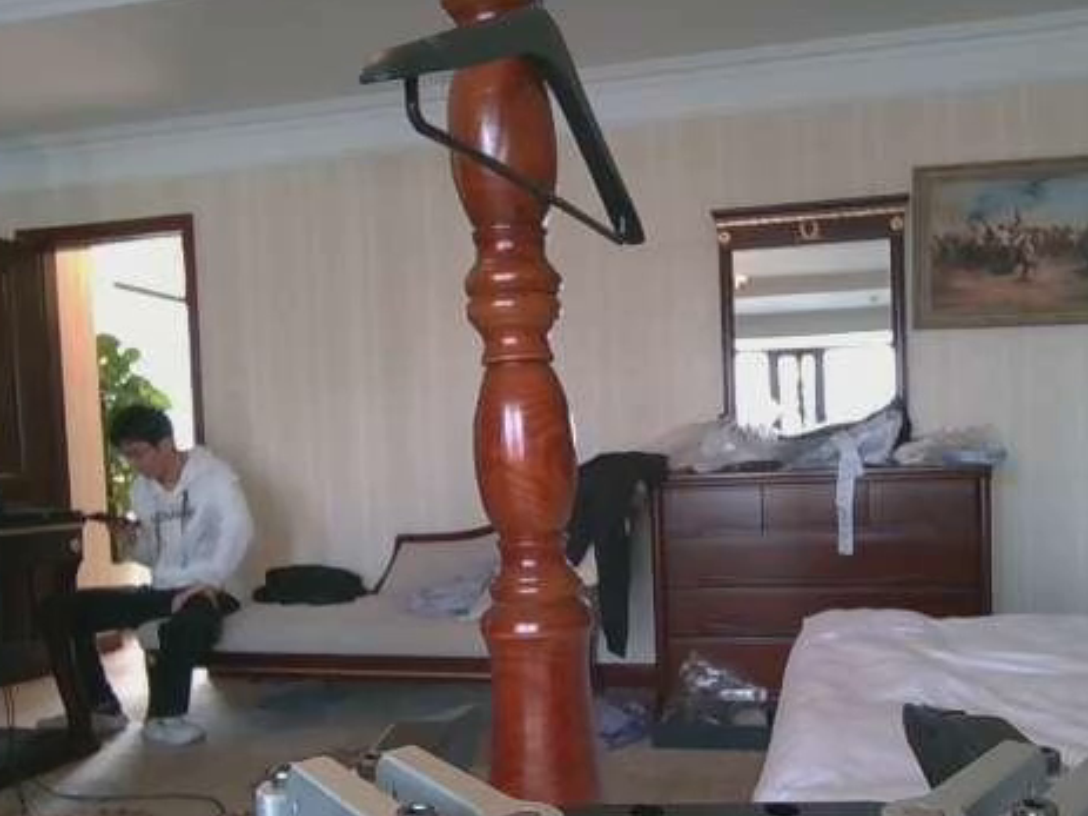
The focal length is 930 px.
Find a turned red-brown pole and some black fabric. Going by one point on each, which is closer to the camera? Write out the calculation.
Turned red-brown pole: at (534, 626), depth ~ 71.4 cm
Black fabric: at (294, 582), depth ~ 390.1 cm
Compare the depths: 71.4 < 390.1
Answer: turned red-brown pole
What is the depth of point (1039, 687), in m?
1.254
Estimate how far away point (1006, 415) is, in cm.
353.7
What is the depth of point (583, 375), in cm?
385.3
